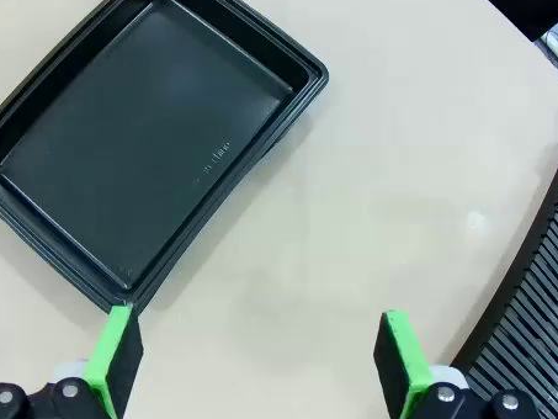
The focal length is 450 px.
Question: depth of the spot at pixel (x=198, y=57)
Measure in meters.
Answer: 0.273 meters

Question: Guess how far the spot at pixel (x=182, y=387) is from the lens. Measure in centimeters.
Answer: 24.7 centimeters

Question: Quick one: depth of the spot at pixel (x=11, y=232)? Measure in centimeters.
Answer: 23.6 centimeters

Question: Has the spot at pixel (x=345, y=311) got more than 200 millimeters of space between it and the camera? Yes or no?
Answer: yes

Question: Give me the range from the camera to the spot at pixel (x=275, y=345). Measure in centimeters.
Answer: 26.2 centimeters

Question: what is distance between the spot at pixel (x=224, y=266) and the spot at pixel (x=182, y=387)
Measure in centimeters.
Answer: 7.9 centimeters

